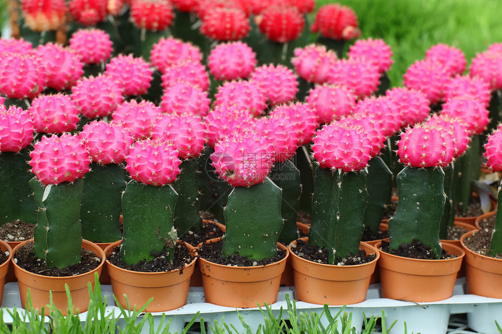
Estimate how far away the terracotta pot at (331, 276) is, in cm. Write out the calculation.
Edge pixels: (289, 255), (379, 255)
Real size ≈ 32.6 cm
Size in the image = 379 - 289 = 90 px
Focal length ≈ 540 px
Depth = focal length · real size / size in the image = 540 · 32.6 / 90 = 195.6 cm
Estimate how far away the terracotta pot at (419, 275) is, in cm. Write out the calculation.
Edge pixels: (378, 264), (461, 264)
Real size ≈ 31.2 cm
Size in the image = 461 - 378 = 83 px
Depth = focal length · real size / size in the image = 540 · 31.2 / 83 = 203.0 cm
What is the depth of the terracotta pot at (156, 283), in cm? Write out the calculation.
Edge pixels: (105, 262), (196, 262)
Real size ≈ 30.9 cm
Size in the image = 196 - 105 = 91 px
Depth = focal length · real size / size in the image = 540 · 30.9 / 91 = 183.4 cm
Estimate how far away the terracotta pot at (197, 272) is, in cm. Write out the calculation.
Edge pixels: (214, 221), (201, 286)
Real size ≈ 25.4 cm
Size in the image = √((214 - 201)² + (286 - 221)²) = 66 px
Depth = focal length · real size / size in the image = 540 · 25.4 / 66 = 207.8 cm
